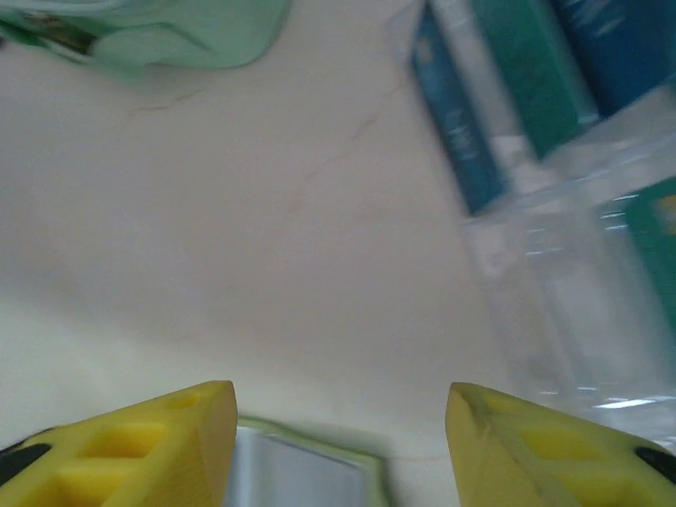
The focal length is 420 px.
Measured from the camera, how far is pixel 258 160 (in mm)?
253

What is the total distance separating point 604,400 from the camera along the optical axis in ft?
0.592

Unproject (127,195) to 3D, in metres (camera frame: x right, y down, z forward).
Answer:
(-0.153, -0.042, 0.303)

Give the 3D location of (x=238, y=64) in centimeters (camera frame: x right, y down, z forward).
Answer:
(-6.0, -11.5, 25.3)

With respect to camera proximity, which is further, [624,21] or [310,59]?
[310,59]

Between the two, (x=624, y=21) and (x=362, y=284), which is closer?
(x=624, y=21)

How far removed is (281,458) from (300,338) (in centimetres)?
7.4

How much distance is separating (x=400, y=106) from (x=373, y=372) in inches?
5.60

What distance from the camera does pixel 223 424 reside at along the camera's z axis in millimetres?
86

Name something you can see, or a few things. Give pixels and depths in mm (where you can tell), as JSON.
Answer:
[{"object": "cards", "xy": [534, 75], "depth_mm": 145}, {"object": "clear wrapper", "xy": [570, 306]}]

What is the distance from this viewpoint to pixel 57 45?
9.47 inches

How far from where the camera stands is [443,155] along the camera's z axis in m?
0.206

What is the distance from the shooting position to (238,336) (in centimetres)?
26.4

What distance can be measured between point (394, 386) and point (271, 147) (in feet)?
0.505

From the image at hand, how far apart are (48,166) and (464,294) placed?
0.344 m

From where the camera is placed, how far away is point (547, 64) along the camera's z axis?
0.136 meters

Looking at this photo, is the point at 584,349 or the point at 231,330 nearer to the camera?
the point at 584,349

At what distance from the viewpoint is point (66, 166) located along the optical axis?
33.1 centimetres
